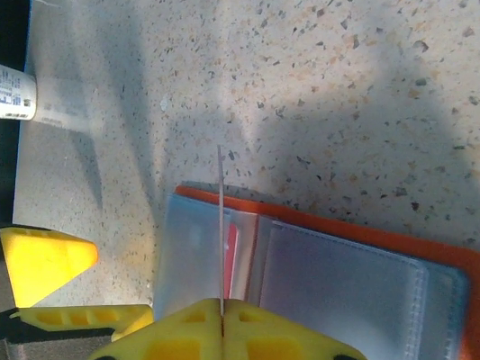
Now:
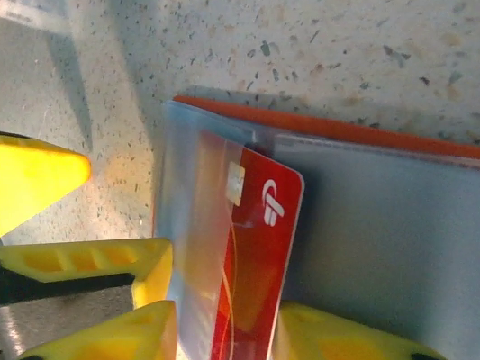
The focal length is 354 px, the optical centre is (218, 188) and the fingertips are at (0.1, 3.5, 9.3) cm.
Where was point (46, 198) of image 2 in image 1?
[62, 278]
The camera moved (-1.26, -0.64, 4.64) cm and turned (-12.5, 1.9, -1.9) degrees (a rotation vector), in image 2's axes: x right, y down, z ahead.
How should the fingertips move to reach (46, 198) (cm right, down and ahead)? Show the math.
Same point in image 1: (62, 278)
Lens distortion: too large to triangulate
Depth ~ 19.8 cm
Right of the camera = (x - centre x) * depth / focal length = (46 - 218) * 19.8 / 354 = -9.6 cm
Down from the camera = (y - centre y) * depth / focal length = (198 - 188) * 19.8 / 354 = 0.6 cm
Offset = (right, down, depth) - fingertips = (-9.6, 0.6, 19.8) - (0.1, 3.5, 9.3) = (-9.7, -2.9, 10.5) cm
Would the fingertips close on that exact spot? no
